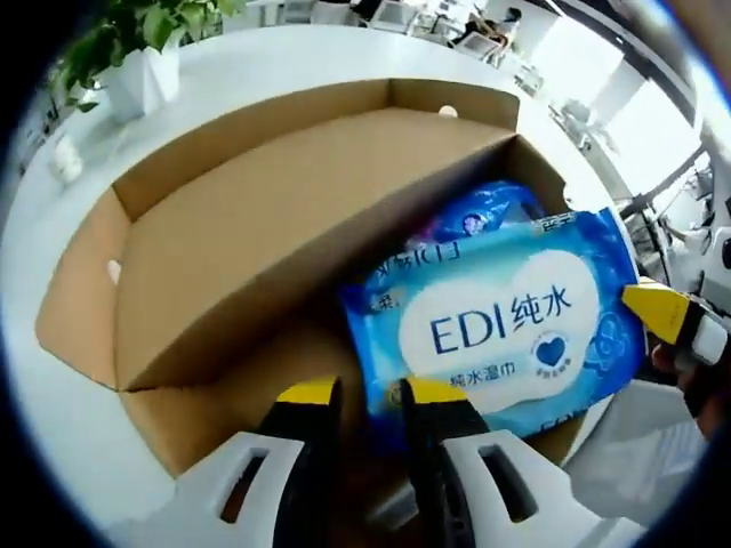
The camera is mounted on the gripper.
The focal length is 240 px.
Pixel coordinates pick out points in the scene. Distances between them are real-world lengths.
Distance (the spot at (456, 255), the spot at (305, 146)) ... 12 cm
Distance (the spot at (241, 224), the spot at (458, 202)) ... 12 cm
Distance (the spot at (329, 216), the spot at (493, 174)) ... 16 cm
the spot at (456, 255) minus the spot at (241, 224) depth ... 3 cm
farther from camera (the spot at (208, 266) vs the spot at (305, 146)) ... the spot at (305, 146)
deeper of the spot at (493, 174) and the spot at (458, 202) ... the spot at (493, 174)
